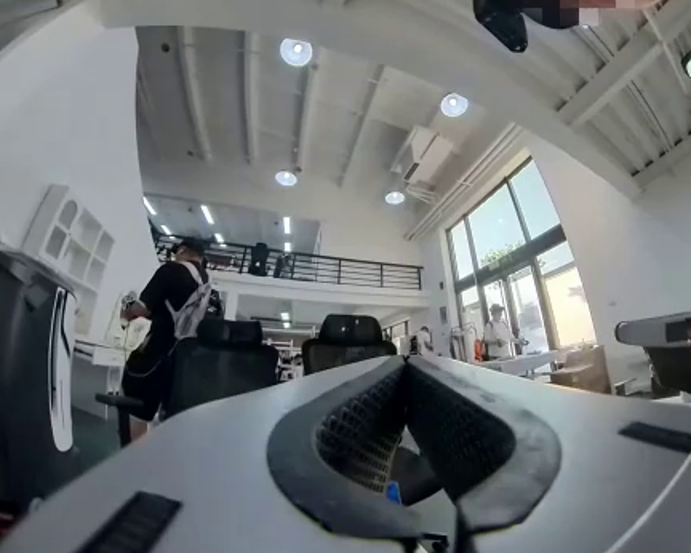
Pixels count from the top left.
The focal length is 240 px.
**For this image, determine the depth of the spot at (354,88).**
around 4.344 meters

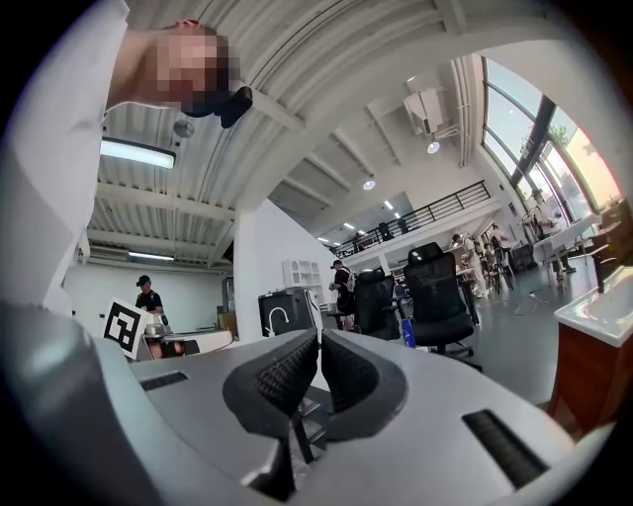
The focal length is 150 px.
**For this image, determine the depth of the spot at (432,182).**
around 4.961 meters

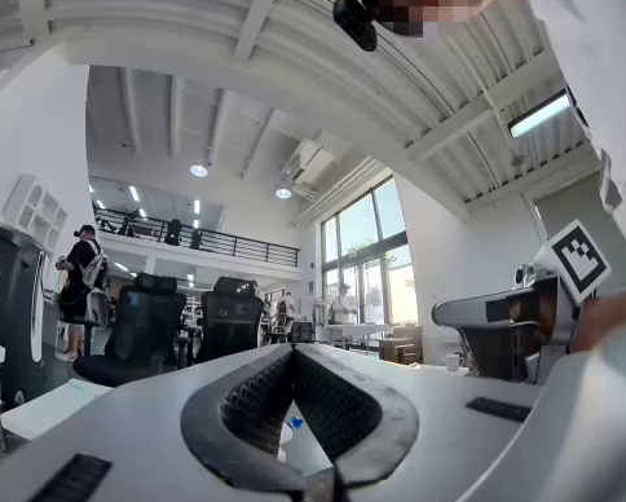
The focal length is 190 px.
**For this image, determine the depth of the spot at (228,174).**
around 6.730 meters

